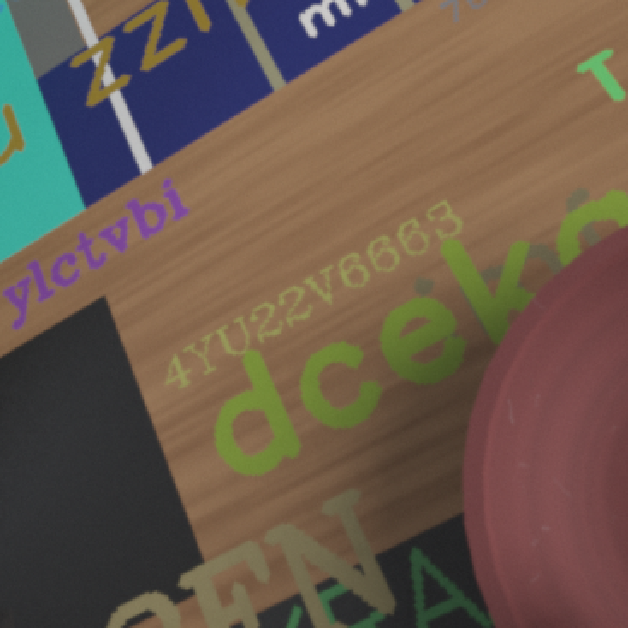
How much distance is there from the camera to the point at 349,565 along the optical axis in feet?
0.496

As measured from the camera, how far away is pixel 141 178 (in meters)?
0.188

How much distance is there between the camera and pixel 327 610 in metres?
0.150

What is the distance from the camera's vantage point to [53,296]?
0.186 meters

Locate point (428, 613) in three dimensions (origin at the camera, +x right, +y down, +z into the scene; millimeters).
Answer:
(19, 51, 145)

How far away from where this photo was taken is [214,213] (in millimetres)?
180

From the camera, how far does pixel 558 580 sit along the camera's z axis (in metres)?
0.132

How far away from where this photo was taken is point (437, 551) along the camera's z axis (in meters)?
0.148

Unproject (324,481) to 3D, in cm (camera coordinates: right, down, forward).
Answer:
(0.2, 3.1, 15.7)

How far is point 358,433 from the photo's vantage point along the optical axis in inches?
6.19

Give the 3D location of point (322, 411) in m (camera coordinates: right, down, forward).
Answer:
(0.002, 0.018, 0.161)

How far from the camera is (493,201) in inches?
6.36
